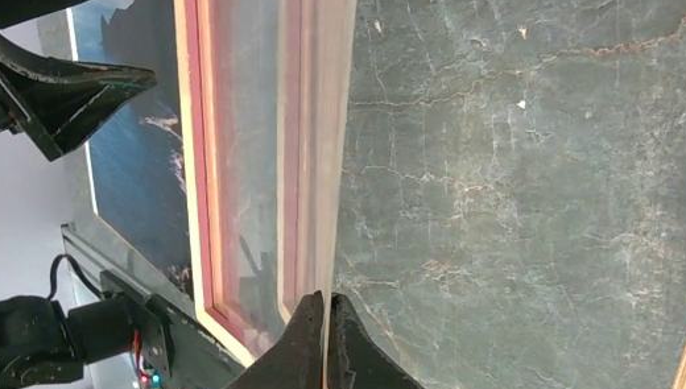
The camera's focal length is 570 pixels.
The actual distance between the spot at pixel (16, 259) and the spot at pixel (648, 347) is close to eighty-seven centimetres.
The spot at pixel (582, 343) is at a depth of twenty centimetres.
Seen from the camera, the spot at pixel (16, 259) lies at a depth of eighty-two centimetres.
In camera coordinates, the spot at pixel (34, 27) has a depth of seventy-three centimetres.
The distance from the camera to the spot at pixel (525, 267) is twenty-one centimetres.
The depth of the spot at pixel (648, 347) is eighteen centimetres.
